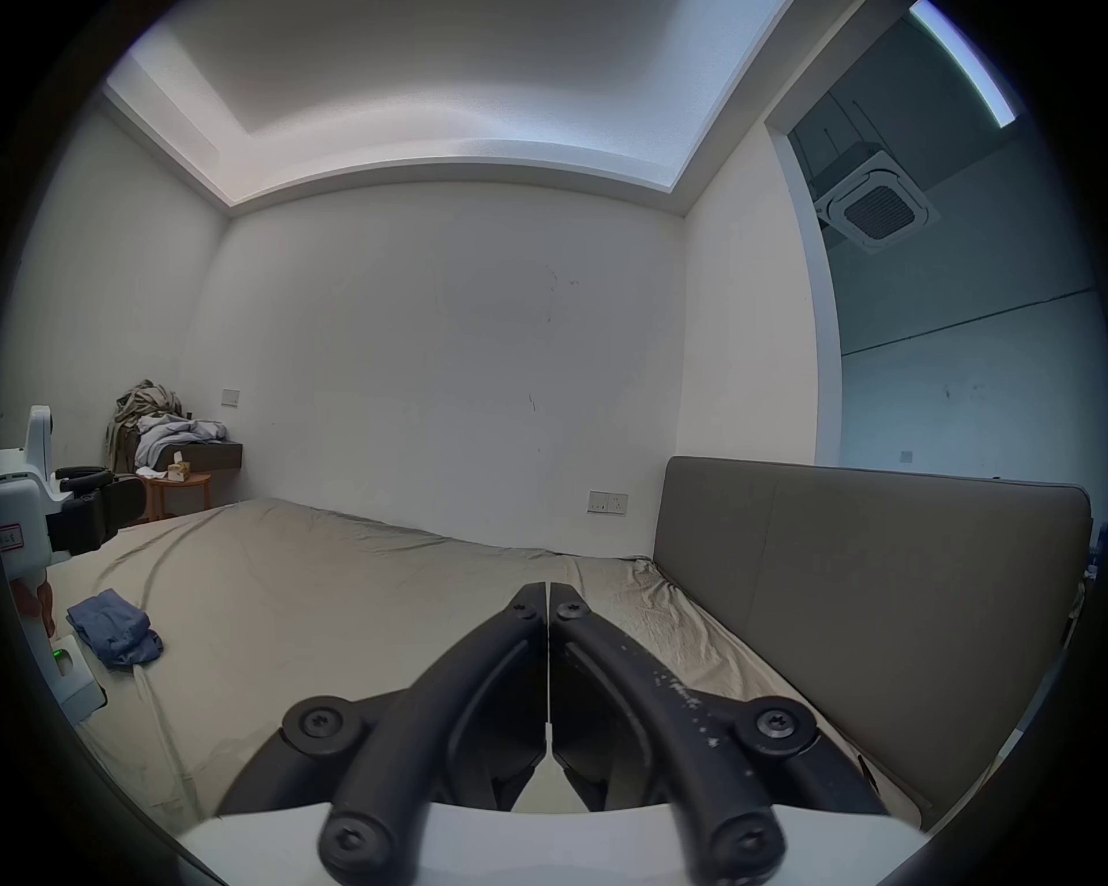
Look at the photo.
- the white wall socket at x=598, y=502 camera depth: 143 centimetres.
